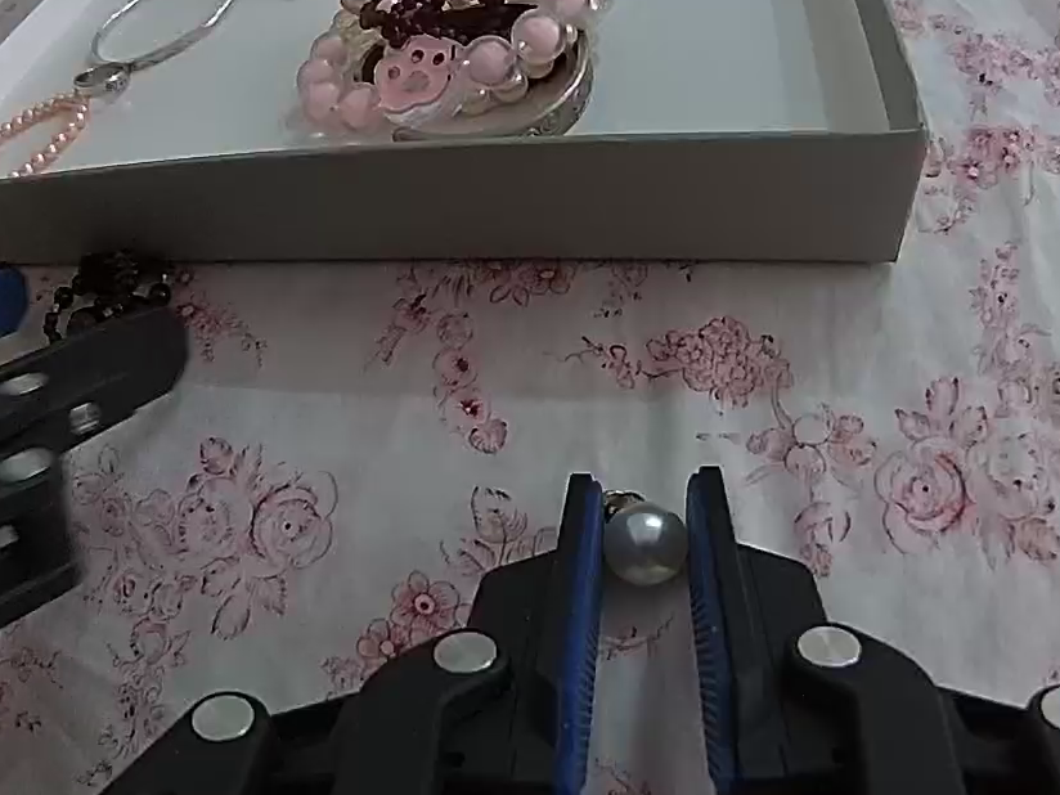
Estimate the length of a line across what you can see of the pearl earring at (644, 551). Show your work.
Physical span: about 1.4 cm
Edge pixels: (644, 497), (644, 587)
Apparent span = 587 - 497 = 90 px
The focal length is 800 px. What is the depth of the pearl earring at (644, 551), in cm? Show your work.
Distance = focal length * physical span / apparent span = 800 * 1.4 / 90 = 12.4 cm
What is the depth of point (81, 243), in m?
0.164
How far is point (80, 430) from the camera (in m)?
0.106
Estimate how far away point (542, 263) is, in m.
0.165
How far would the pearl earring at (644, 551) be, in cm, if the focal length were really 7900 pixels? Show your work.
Distance = focal length * physical span / apparent span = 7900 * 1.4 / 90 = 122.9 cm
